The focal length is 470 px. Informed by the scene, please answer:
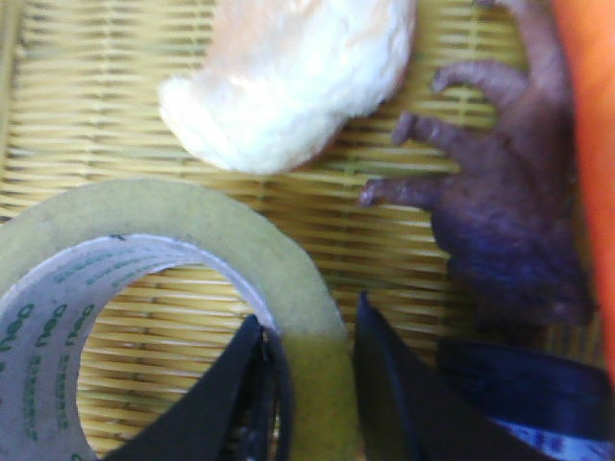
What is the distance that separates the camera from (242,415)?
0.077m

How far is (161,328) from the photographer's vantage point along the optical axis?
178 mm

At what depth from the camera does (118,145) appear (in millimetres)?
193

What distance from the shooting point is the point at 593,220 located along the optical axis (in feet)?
0.408

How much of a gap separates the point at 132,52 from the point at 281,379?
0.156m

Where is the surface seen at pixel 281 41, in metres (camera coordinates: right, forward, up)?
(-0.007, 0.139, 0.052)

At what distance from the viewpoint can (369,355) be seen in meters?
0.094

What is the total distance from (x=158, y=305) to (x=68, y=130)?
8.2 cm

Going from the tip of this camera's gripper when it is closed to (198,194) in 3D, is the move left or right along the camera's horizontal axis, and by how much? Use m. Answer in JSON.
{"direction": "left", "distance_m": 0.027}

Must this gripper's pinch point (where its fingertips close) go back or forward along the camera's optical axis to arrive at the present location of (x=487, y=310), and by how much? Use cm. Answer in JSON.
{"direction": "forward", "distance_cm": 3.1}

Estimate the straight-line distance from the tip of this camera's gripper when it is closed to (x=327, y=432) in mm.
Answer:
22

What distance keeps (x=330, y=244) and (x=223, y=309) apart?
4.7cm

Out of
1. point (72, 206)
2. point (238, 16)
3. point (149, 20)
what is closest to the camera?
point (72, 206)

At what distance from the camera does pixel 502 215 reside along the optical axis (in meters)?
0.137

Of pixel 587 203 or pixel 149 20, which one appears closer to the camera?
pixel 587 203

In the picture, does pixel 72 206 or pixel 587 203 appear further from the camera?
pixel 587 203

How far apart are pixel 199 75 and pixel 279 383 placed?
0.340 feet

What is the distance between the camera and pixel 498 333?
15.2 centimetres

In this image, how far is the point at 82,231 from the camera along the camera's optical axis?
10.4 cm

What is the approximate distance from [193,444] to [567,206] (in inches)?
4.77

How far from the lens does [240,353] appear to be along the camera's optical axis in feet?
0.301

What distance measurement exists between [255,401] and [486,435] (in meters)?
0.041

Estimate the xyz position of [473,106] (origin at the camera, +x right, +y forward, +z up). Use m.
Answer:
(0.061, 0.173, 0.041)

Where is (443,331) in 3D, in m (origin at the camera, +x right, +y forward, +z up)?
(0.049, 0.166, -0.039)

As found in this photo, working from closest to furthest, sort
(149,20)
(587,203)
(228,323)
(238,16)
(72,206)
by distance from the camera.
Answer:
1. (72,206)
2. (587,203)
3. (238,16)
4. (228,323)
5. (149,20)

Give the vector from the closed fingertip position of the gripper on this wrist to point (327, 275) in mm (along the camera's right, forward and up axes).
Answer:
(5, 58, 11)

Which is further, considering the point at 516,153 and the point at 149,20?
the point at 149,20
